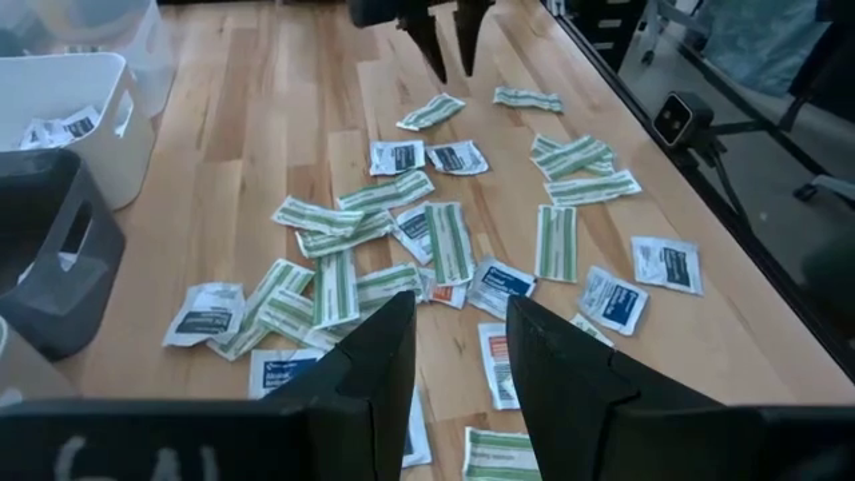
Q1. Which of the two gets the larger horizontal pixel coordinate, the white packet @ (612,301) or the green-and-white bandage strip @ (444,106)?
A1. the white packet

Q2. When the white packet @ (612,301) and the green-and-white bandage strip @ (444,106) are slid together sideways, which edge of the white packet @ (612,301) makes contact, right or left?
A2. left

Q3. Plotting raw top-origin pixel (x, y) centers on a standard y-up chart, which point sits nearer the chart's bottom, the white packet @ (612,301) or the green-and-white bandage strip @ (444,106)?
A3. the green-and-white bandage strip

